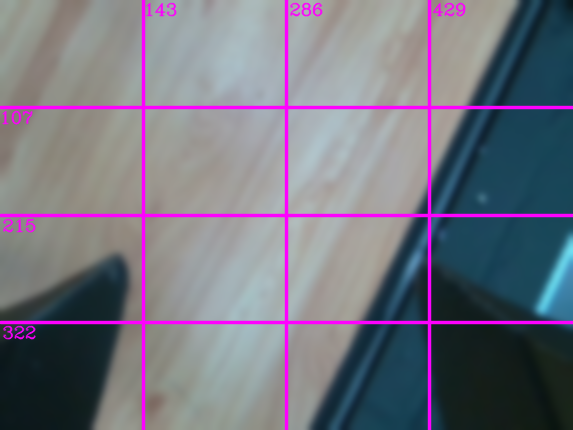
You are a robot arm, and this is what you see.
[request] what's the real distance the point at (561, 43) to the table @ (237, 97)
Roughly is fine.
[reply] 0.27 meters
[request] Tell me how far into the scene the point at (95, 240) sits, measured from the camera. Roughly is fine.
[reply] 0.30 meters
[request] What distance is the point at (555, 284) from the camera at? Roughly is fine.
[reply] 0.43 meters
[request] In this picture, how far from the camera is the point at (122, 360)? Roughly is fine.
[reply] 0.32 meters
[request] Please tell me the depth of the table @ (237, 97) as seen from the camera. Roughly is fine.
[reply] 0.32 meters
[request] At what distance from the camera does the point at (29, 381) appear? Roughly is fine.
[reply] 0.09 meters
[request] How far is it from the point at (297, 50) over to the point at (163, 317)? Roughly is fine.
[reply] 0.20 meters
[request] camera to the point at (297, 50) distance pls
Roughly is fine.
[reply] 0.32 meters
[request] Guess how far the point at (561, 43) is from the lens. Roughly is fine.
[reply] 0.39 meters
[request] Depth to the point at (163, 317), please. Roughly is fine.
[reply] 0.32 meters
